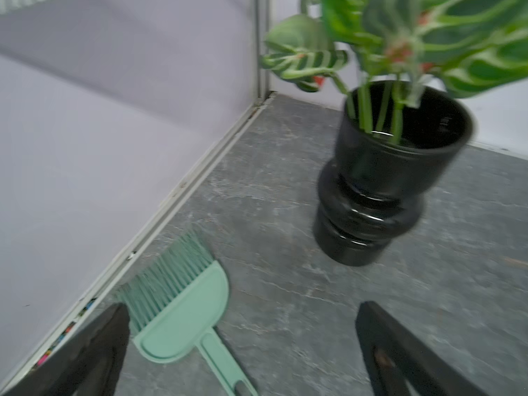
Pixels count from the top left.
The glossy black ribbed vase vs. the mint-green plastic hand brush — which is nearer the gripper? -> the glossy black ribbed vase
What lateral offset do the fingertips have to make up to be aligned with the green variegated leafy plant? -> right 3.1 in
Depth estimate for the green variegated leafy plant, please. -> approximately 3.6 in
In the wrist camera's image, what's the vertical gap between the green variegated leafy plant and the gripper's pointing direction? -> up 3.8 in
